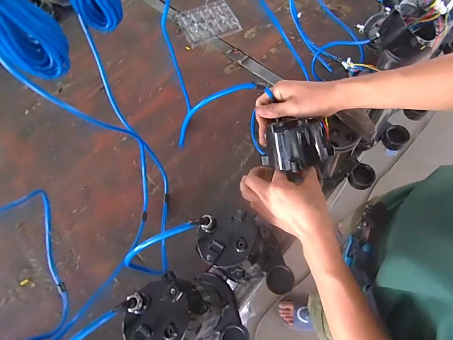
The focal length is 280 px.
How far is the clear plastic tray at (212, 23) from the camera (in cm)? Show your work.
Edges: (181, 31), (234, 13)
Actual span: about 17.9 cm
Span in the image = sqrt((234 - 181)^2 + (31 - 13)^2) = 56 px
Depth = focal length * actual span / span in the image = 280 * 17.9 / 56 = 89.5 cm
